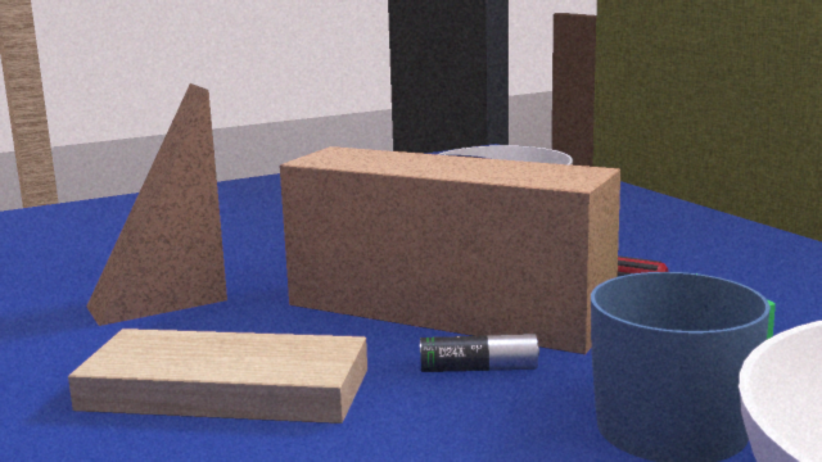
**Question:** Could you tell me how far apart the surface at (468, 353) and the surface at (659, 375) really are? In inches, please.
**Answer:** approx. 6 inches

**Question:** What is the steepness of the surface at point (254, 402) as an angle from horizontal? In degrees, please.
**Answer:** approx. 90 degrees

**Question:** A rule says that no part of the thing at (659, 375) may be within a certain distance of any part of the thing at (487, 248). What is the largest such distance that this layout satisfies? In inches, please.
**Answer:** approx. 2 inches

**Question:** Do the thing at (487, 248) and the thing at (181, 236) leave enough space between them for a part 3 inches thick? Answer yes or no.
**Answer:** no

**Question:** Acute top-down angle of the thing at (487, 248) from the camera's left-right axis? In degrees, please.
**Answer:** approx. 27 degrees

